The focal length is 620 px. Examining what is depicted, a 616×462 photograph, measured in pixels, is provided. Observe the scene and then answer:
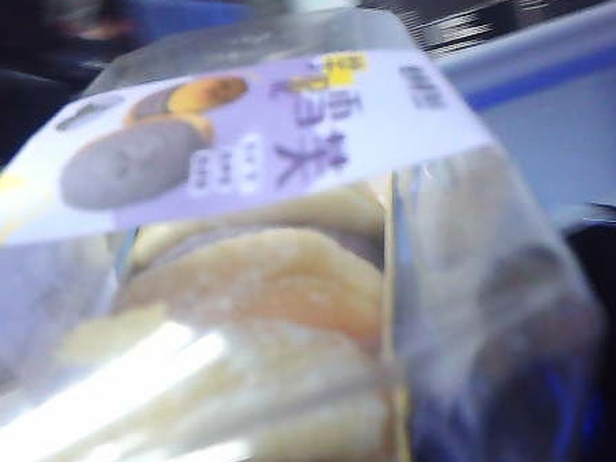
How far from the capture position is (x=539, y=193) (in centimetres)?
54.4

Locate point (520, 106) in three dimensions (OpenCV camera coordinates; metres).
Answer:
(0.177, -0.104, 0.520)

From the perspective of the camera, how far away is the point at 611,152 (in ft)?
1.826

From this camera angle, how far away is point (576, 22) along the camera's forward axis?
516mm

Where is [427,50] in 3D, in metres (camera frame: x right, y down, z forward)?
(0.262, -0.397, 1.366)

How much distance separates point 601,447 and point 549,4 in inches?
35.38

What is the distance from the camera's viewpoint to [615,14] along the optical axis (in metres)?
0.522

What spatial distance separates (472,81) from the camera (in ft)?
1.619

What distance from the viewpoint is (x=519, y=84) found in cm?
51.0

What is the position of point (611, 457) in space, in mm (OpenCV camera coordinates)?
(190, 142, 395)

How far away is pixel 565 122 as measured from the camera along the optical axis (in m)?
0.538

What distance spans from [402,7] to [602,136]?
92.6 cm

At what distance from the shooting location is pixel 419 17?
1342mm

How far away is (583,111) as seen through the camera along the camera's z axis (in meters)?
0.540

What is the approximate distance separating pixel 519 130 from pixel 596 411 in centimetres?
24.0
